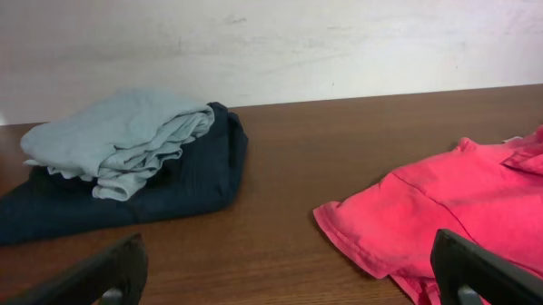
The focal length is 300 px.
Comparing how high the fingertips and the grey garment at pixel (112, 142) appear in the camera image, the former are lower.
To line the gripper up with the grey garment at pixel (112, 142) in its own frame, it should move 8 inches to the left and 3 inches down.
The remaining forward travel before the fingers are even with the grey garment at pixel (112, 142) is 9 inches.
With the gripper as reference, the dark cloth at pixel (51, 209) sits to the left.
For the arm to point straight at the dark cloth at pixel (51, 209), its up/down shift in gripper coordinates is 5 inches down.
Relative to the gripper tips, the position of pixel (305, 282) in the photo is lower.
